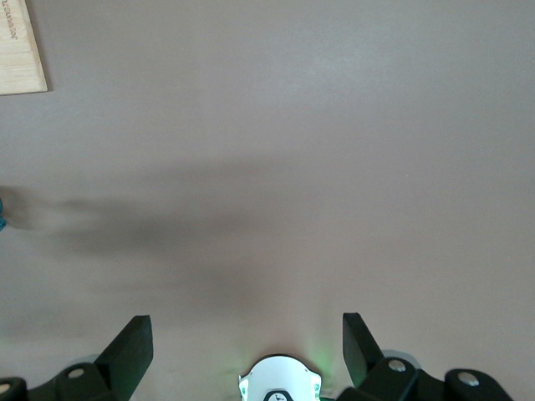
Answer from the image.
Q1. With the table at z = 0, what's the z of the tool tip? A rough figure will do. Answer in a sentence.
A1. I'd estimate 469 millimetres.

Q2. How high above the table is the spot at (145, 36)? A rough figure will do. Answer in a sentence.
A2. Its height is 0 millimetres.

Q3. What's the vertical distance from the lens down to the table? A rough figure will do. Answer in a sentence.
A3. It's 610 millimetres up.

